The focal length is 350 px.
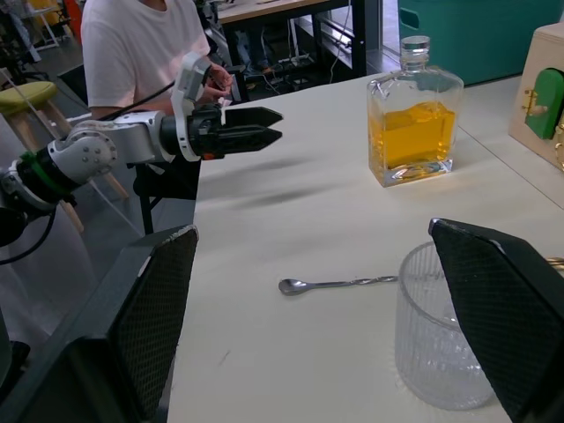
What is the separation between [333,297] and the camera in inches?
12.07

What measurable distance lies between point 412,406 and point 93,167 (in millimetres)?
384

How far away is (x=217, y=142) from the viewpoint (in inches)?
15.23

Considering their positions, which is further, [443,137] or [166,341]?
[443,137]

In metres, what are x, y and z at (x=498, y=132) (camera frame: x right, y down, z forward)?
(0.296, -0.104, 0.468)

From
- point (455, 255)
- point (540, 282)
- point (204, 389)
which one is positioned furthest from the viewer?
point (204, 389)

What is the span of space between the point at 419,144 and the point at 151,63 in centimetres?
75.5

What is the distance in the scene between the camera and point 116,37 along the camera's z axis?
0.82 meters

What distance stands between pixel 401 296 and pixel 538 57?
369mm

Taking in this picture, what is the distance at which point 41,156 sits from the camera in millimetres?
382

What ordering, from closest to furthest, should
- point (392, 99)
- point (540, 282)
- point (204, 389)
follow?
point (540, 282) < point (204, 389) < point (392, 99)

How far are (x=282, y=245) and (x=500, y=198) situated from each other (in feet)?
0.79

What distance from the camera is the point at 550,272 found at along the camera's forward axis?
6.5cm

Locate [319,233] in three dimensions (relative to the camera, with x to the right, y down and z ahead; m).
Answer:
(0.040, 0.028, 0.375)

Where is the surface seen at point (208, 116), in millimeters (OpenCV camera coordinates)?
(-83, -103, 389)

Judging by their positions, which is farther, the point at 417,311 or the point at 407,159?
the point at 407,159

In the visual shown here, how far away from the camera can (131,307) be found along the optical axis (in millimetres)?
61

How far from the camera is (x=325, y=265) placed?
33.7 centimetres

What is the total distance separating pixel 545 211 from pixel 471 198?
6.7cm

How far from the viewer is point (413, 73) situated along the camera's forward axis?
0.36 m

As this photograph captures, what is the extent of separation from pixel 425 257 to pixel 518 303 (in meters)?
0.16

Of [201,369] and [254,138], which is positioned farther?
[254,138]

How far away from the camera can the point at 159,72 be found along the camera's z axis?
895mm
